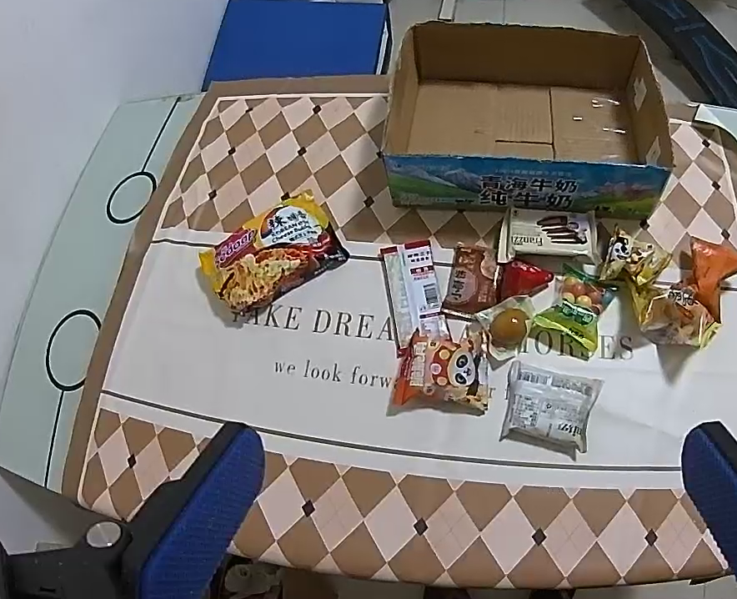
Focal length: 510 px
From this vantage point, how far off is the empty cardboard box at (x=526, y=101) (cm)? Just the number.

70.3

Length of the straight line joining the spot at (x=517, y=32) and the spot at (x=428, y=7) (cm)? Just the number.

169.6

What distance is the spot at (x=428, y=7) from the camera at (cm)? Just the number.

206.5

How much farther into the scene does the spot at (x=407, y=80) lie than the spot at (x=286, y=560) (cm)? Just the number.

18.8

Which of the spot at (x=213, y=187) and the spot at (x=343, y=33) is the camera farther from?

spot at (x=343, y=33)

